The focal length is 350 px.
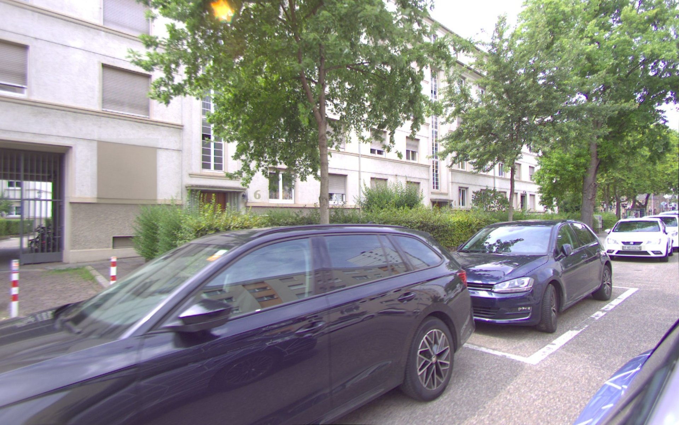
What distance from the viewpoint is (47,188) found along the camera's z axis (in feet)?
39.5

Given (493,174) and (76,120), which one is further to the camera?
(493,174)

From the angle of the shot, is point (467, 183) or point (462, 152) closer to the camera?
point (462, 152)

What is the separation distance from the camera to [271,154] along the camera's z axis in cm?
1070

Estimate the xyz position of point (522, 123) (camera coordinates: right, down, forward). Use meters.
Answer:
(7.68, -3.32, 14.35)

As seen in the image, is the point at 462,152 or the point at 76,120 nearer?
the point at 76,120

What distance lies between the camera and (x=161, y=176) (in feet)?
45.2

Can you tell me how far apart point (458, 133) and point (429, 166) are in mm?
9524

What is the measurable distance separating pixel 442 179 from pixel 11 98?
80.9 feet

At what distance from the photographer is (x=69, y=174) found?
39.3 ft

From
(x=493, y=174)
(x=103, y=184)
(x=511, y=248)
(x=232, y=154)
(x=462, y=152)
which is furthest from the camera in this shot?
(x=493, y=174)

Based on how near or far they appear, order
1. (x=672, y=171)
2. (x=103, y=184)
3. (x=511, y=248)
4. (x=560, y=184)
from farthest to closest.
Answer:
(x=672, y=171) > (x=560, y=184) > (x=103, y=184) > (x=511, y=248)

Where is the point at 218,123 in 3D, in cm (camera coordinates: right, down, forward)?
(-304, -213, 917)

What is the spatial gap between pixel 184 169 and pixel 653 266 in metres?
16.3

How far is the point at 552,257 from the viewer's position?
484cm

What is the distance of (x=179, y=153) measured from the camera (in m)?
14.3

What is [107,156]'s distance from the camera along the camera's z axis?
41.9 ft

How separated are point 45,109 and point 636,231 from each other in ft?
66.3

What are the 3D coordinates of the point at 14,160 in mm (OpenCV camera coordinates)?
(-13757, -1990, 15060)

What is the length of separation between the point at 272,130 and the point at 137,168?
22.4 feet

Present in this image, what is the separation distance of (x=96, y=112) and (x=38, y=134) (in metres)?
1.84

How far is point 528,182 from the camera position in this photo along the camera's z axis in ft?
122

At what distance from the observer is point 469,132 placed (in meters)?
16.6
